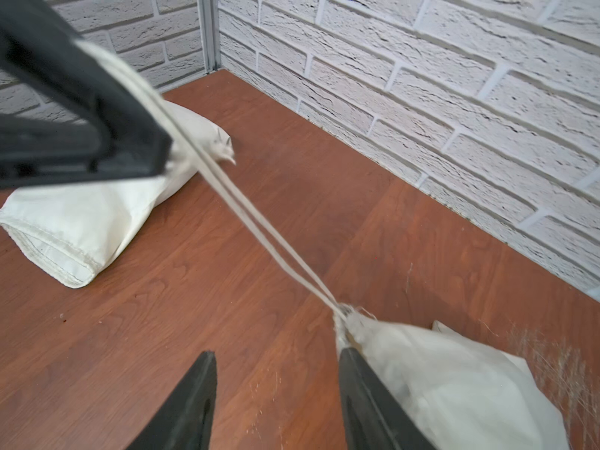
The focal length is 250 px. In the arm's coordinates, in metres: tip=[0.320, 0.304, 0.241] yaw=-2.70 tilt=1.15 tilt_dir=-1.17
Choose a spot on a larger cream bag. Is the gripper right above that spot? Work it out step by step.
Larger cream bag: at (89, 219)
Where the gripper would land: (259, 415)
Error right in the picture ≈ -0.237 m
Error up in the picture ≈ 0.188 m
Picture right, in the arm's axes = (cos(yaw), sin(yaw)) = (cos(-2.70), sin(-2.70)) = (-0.904, -0.427)
Picture up, in the arm's axes = (-sin(yaw), cos(yaw)) = (0.427, -0.904)
Move = error right × picture right + error up × picture up = -0.237 × (-0.904, -0.427) + 0.188 × (0.427, -0.904) = (0.295, -0.069) m
New position = tip + move = (0.320, 0.304) + (0.295, -0.069) = (0.615, 0.235) m
Length of the move = √(0.295² + (-0.069)²) = 0.303 m
Lined up (within 0.02 m)? 0.303 ≥ 0.02, so no
